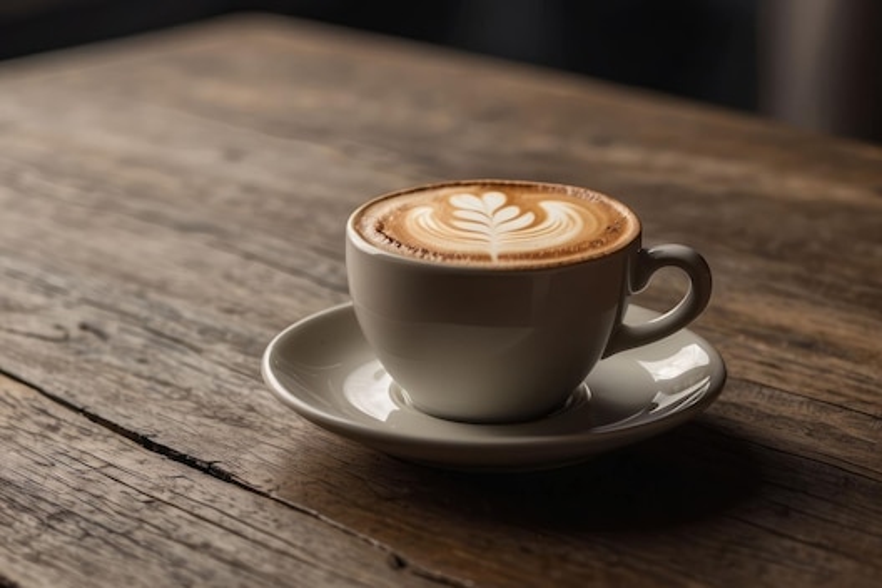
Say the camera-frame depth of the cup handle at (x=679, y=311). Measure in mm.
Close to 699 mm.
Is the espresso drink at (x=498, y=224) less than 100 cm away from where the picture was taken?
yes
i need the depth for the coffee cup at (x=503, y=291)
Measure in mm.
About 651 mm.
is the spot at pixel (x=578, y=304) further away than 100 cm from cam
no
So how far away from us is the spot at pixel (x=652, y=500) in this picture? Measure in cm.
65.6 cm.
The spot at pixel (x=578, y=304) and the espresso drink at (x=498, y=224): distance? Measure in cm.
About 4.3 cm.
